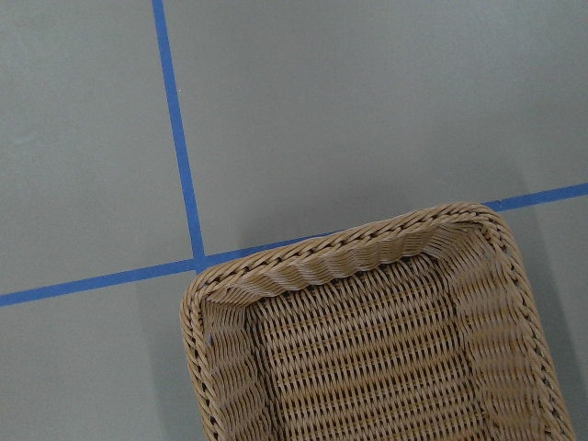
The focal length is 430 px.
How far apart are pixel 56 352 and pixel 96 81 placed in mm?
252

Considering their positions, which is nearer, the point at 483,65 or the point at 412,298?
the point at 412,298

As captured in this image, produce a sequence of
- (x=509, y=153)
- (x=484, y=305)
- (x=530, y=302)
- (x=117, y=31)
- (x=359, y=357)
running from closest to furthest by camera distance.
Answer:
1. (x=530, y=302)
2. (x=484, y=305)
3. (x=359, y=357)
4. (x=509, y=153)
5. (x=117, y=31)

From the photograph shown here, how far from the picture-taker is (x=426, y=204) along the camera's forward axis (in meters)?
0.380

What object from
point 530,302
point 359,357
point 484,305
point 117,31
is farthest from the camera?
point 117,31

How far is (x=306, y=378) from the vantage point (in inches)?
13.92

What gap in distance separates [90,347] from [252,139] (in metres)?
0.236

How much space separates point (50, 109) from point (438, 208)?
36.0 centimetres

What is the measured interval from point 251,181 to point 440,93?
191mm

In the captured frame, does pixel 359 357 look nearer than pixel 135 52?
Yes

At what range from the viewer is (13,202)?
0.394 meters

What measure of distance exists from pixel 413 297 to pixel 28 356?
342mm

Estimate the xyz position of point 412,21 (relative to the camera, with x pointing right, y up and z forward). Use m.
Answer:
(0.111, 0.188, 0.399)

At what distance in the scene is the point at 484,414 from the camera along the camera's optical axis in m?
0.343

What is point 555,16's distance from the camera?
15.55 inches

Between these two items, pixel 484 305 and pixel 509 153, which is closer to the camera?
pixel 484 305

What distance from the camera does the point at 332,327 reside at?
14.03 inches

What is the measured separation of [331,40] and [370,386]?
310mm

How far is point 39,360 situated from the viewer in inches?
14.86

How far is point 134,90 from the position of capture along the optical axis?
0.401 metres

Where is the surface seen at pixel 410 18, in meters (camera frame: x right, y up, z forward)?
(0.109, 0.191, 0.400)

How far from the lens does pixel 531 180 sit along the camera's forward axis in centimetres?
38.0

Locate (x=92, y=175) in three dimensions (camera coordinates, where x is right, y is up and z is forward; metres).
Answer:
(-0.186, 0.044, 0.394)
